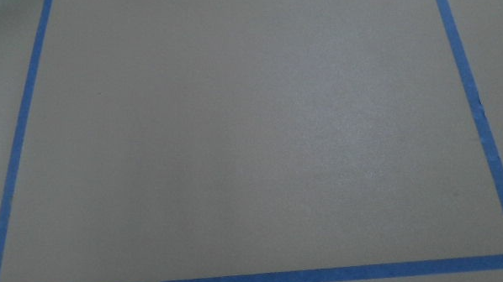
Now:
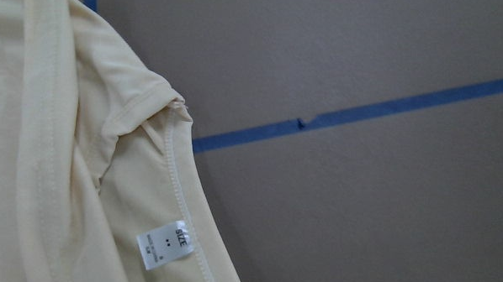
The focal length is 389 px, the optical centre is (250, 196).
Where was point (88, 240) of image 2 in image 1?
out of view
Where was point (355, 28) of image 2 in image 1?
[215, 199]
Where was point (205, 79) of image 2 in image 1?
[85, 233]
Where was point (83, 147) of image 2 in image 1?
out of view
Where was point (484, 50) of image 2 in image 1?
[314, 238]
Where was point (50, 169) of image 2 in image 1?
out of view
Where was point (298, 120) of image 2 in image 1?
out of view
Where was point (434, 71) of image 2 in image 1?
[265, 253]
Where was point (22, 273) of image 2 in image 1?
out of view
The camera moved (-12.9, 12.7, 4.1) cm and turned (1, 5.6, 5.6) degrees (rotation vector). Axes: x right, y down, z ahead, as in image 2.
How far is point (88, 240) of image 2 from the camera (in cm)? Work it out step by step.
Match in image 1: out of view, so can't triangulate
Estimated depth: about 20.1 cm
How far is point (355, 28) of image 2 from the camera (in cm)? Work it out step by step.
Match in image 1: (215, 199)
Lens distortion: small
Corrected for the turn = (215, 199) rotated by (-1, -5.6, -5.6) degrees = (177, 211)
Disparity in y = 211 - 28 = 183 px
Pixels from centre = 211 - 196 = 15 px
Depth = (focal length * move down - pixels from centre * move ahead) / disparity = (389 * 12.7 - 15 * 4.1) / 183 = (4940.3 - 61.5) / 183 = 4878.8 / 183 = 26.7 cm
